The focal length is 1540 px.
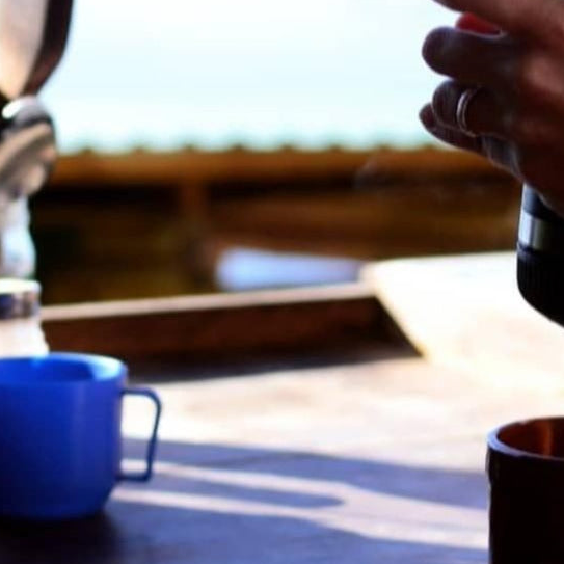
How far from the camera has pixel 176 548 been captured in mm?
951

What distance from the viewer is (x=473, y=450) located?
3.94ft

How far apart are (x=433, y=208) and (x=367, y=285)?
2729mm

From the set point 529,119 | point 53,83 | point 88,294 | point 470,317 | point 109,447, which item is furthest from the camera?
point 88,294

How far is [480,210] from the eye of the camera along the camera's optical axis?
177 inches

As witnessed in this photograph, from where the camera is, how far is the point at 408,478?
1.12 m

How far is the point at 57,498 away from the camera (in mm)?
1003

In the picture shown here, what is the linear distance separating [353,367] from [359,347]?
11cm

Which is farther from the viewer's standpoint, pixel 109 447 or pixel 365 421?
pixel 365 421

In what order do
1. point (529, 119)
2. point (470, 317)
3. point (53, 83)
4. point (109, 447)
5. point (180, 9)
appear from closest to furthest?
point (529, 119) → point (109, 447) → point (53, 83) → point (470, 317) → point (180, 9)

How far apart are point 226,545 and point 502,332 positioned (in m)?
0.60

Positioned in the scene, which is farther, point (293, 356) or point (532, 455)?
point (293, 356)

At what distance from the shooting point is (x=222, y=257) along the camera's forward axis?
13.4ft

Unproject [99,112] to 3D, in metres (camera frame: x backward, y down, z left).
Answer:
(-5.02, -0.55, 0.60)

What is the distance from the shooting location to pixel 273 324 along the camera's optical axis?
5.54 ft

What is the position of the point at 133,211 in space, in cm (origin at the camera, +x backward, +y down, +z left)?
(-425, -20, 41)

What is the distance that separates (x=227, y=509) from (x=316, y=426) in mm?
271

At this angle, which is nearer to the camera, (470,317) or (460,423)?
(460,423)

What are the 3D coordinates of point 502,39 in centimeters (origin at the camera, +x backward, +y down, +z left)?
(-57, -9, -8)

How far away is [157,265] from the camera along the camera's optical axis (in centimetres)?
424

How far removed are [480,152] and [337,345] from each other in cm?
106

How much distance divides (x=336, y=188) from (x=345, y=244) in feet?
0.90

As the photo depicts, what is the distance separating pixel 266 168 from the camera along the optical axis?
4238mm
